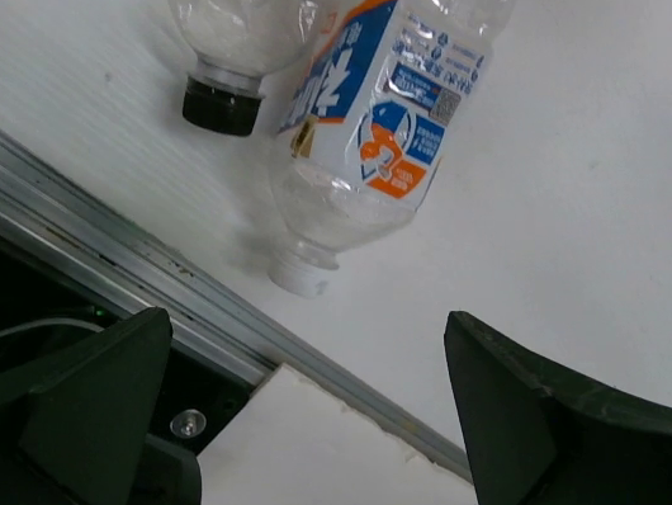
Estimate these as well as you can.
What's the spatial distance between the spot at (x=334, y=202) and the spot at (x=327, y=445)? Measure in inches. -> 7.9
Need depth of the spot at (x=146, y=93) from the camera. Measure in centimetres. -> 21.8
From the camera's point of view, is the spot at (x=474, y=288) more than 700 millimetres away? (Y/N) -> N
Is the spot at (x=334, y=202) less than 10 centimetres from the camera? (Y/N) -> N
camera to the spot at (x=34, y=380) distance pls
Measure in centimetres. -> 8.7
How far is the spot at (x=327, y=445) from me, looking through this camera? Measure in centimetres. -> 33.4
